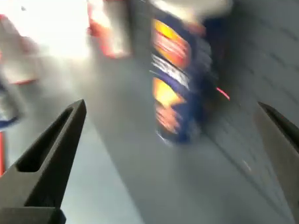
From this vantage point, how far off is the standing can at (180, 81)?
a. 261 millimetres
b. 764 millimetres
c. 153 millimetres
d. 447 millimetres
Answer: a. 261 millimetres
Tell me the depth offset from point (245, 116) to point (70, 77).
a. 1691 millimetres
b. 817 millimetres
c. 395 millimetres
d. 191 millimetres
Answer: d. 191 millimetres
Judging from the image, how far is point (70, 77) from the standing can at (180, 81)?
a. 547 millimetres
b. 304 millimetres
c. 169 millimetres
d. 94 millimetres
Answer: b. 304 millimetres
Could you check which is nearer to the camera, point (10, 146) or point (235, 212)?
a. point (235, 212)
b. point (10, 146)
Answer: a. point (235, 212)
